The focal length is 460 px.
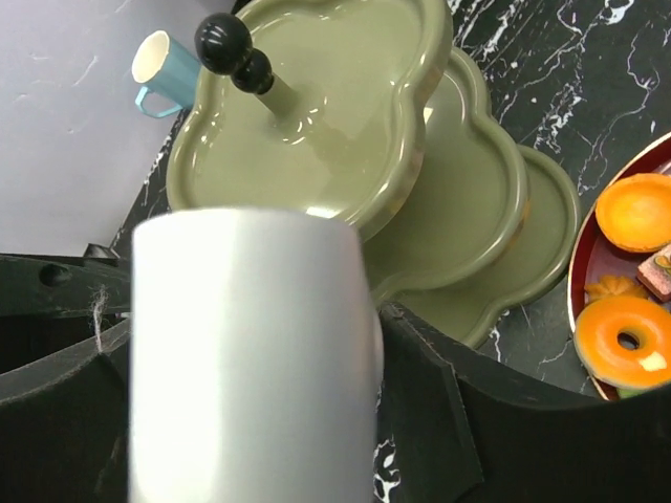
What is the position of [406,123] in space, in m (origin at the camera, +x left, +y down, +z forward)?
(-0.034, -0.063, 0.228)

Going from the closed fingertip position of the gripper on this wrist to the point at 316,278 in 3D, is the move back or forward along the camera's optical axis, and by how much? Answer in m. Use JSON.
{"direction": "back", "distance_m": 0.052}

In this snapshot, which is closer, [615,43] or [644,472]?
[644,472]

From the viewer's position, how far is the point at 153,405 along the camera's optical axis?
0.287 ft

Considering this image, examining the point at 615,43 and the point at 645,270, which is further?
the point at 615,43

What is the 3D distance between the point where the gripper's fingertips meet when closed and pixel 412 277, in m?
0.195

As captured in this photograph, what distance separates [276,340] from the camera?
0.292ft

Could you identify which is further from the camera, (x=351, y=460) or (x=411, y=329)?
(x=411, y=329)

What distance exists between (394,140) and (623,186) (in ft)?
0.808

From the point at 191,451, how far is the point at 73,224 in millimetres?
799

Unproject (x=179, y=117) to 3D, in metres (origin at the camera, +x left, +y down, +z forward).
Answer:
(0.266, -0.228, 0.756)

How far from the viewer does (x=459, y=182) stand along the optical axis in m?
0.339

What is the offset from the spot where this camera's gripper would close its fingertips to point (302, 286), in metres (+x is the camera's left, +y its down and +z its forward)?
(-0.013, -0.012, -0.054)

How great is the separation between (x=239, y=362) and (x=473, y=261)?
0.822 feet

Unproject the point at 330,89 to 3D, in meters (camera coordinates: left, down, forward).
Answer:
(0.003, -0.097, 0.273)

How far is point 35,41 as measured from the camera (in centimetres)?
60.7

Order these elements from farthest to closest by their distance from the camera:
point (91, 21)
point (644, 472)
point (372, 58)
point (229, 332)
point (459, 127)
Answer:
1. point (91, 21)
2. point (459, 127)
3. point (372, 58)
4. point (229, 332)
5. point (644, 472)

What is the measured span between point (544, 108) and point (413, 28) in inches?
10.25

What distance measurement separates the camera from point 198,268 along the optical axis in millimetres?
90

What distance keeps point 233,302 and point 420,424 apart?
0.048 metres

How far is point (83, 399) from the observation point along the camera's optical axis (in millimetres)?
79

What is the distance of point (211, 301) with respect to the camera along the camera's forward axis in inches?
3.49

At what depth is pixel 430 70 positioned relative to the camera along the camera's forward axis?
0.765 ft

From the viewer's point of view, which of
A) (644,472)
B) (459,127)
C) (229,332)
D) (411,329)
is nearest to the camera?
(644,472)

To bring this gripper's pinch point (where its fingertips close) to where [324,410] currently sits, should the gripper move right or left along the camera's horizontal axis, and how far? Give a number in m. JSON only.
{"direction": "right", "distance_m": 0.018}

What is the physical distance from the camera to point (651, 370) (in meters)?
0.325
